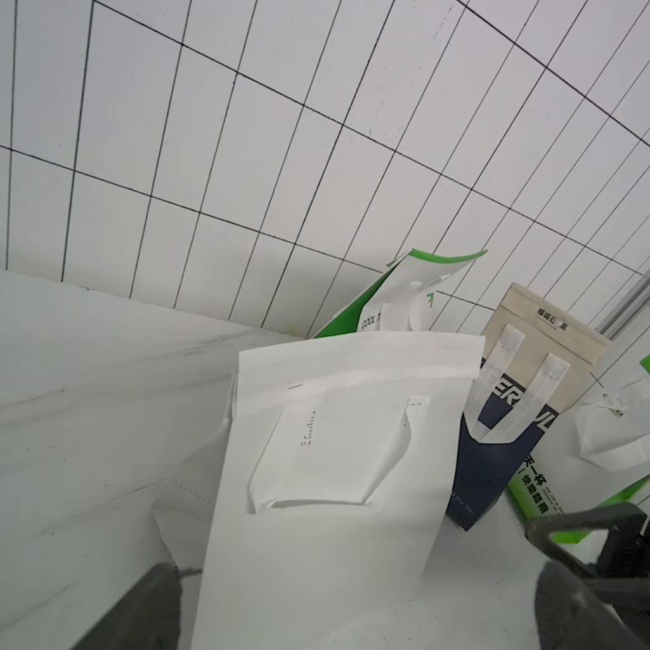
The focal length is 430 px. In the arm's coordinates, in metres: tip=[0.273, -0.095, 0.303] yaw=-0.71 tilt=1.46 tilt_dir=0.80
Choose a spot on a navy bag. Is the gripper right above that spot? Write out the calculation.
Navy bag: pixel (493, 464)
Where the gripper would land: below the image
Error right in the image ≈ 0.287 m
Error up in the image ≈ 0.283 m
Image right, in the arm's axes = (cos(yaw), sin(yaw)) = (cos(-0.71), sin(-0.71)) = (0.758, -0.652)
Image up, in the arm's axes = (-sin(yaw), cos(yaw)) = (0.652, 0.758)
Move = error right × image right + error up × image up = 0.287 × (0.758, -0.652) + 0.283 × (0.652, 0.758) = (0.402, 0.027) m
Target = tip + move = (0.273, -0.095) + (0.402, 0.027) = (0.675, -0.068) m
Distance to move = √(0.402² + 0.027²) = 0.403 m
Lined up (within 0.02 m)? 0.403 ≥ 0.02, so no
